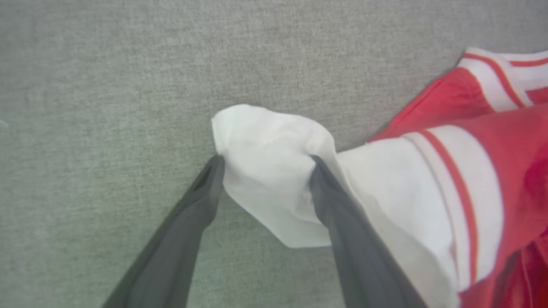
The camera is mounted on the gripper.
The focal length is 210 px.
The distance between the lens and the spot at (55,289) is 9 centimetres.
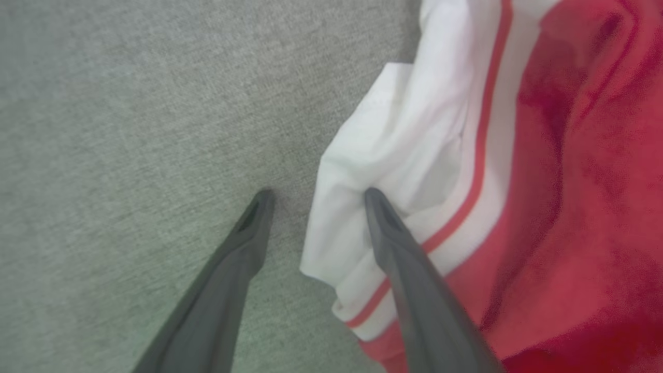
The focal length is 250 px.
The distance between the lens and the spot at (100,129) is 9 centimetres.
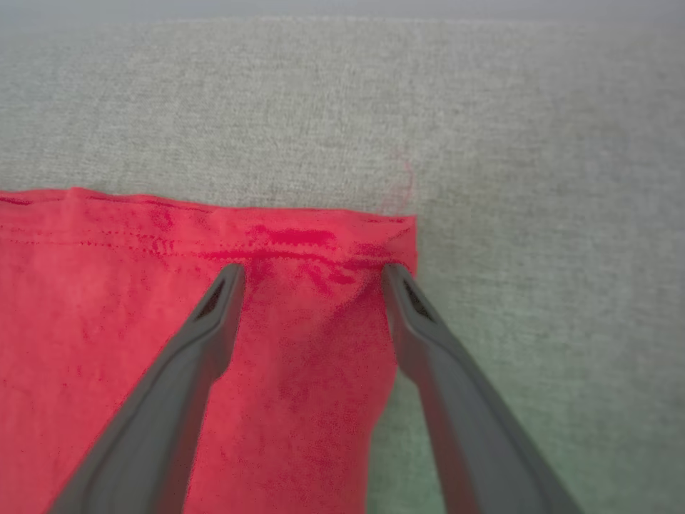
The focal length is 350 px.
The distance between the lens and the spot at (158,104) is 15 centimetres.
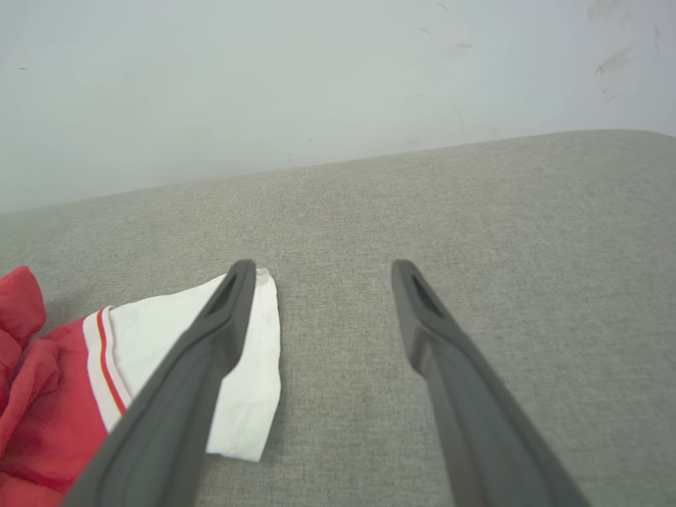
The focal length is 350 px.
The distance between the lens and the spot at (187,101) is 51 centimetres.
